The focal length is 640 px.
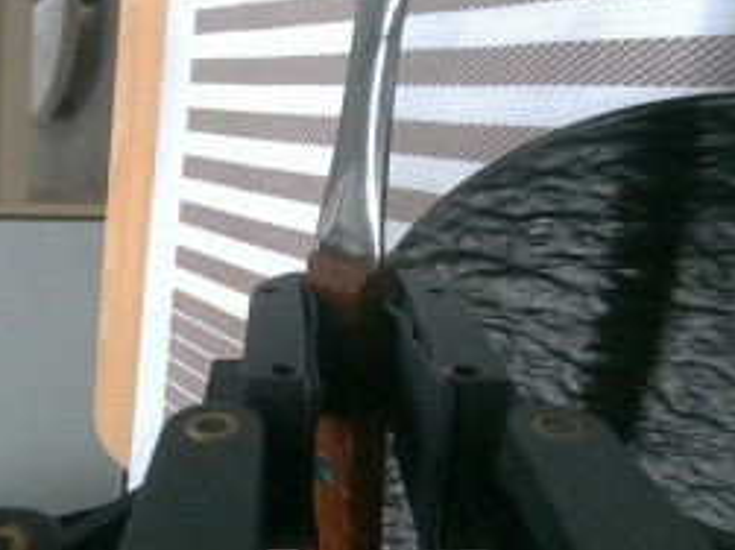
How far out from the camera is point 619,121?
0.152 meters

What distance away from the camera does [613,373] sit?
0.546ft

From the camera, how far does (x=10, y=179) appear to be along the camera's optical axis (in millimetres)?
1204

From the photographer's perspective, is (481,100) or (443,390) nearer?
(443,390)

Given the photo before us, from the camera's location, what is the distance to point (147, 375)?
1.112 feet

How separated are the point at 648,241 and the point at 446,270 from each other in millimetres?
53

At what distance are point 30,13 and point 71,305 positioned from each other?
23.54 inches

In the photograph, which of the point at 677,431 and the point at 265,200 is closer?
the point at 677,431

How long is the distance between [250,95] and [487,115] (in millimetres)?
118

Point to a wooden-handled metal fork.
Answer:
(364,162)

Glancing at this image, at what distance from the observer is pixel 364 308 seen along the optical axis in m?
0.096

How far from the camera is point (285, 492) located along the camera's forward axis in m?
0.077

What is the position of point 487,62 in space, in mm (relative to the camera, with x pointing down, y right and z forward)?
(-64, 35, 198)

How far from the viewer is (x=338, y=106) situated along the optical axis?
239mm

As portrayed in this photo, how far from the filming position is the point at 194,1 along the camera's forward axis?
30.0 centimetres

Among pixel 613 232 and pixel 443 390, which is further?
pixel 613 232

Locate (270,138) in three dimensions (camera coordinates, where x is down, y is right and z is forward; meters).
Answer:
(-0.057, -0.041, 0.266)

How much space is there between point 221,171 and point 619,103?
175 millimetres
